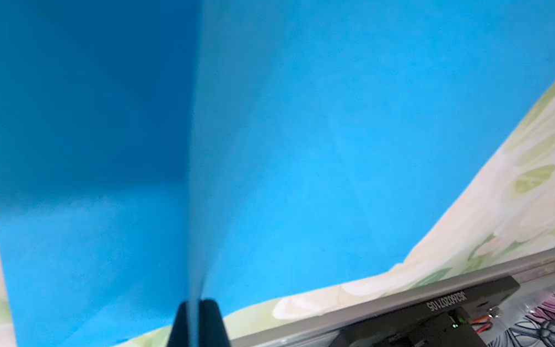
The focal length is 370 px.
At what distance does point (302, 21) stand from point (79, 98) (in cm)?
5.3

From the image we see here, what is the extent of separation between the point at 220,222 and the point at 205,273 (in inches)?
1.16

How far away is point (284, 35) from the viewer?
8.5cm

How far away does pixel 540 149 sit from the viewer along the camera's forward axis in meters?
0.212

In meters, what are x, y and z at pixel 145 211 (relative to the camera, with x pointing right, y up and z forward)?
(-0.039, -0.010, 0.105)

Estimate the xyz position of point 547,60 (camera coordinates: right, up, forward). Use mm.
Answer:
(95, 40, 153)

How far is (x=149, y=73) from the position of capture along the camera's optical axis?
0.075 metres

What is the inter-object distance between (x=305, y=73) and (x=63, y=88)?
58mm

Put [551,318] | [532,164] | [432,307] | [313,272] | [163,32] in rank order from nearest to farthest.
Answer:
1. [163,32]
2. [313,272]
3. [532,164]
4. [432,307]
5. [551,318]

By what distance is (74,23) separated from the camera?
0.197 ft

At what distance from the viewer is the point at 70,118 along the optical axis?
7.3cm

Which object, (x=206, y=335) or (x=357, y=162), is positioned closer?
(x=206, y=335)

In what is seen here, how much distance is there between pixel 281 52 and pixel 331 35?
0.013 metres

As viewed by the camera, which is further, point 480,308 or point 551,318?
point 551,318

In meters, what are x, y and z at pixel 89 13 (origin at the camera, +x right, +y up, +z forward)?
(-0.035, 0.028, 0.060)

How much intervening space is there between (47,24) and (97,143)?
2.9cm

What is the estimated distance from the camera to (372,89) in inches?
4.42

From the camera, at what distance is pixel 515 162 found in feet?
0.688

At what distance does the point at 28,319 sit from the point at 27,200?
5.3 cm

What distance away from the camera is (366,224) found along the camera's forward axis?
0.179m

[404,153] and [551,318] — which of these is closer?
[404,153]

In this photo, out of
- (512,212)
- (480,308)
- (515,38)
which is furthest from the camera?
(480,308)

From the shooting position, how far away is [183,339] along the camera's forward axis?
8.3 centimetres
